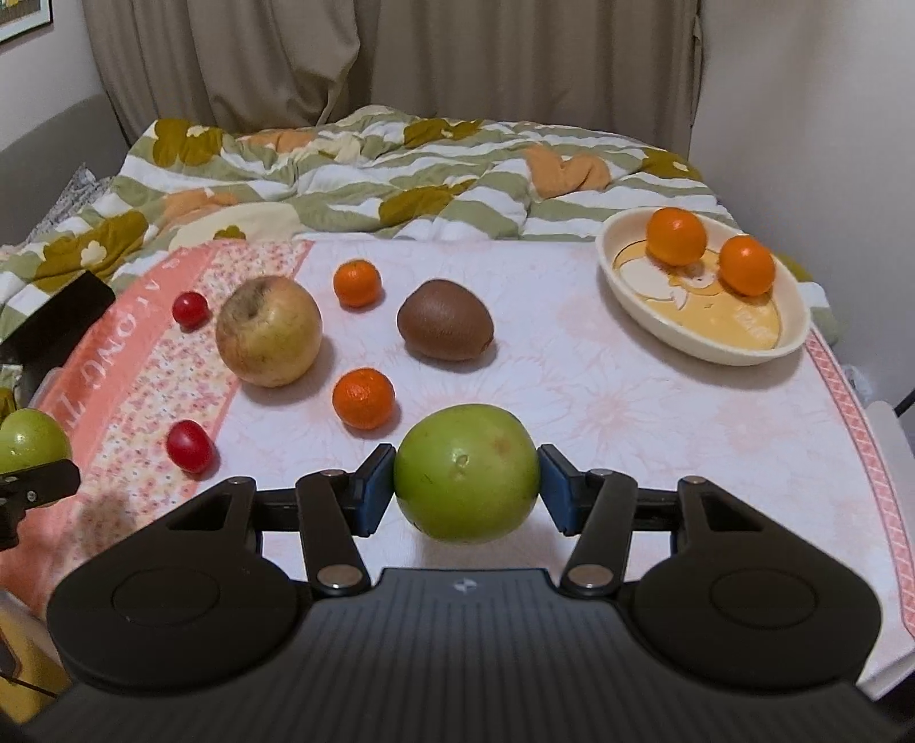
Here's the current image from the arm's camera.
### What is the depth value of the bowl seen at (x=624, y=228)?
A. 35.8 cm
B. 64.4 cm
A

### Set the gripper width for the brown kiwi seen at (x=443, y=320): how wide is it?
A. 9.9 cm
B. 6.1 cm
B

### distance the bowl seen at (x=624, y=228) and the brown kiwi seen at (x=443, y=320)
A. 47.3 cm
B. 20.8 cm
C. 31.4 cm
B

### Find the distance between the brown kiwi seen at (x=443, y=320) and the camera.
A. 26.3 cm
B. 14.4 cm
A

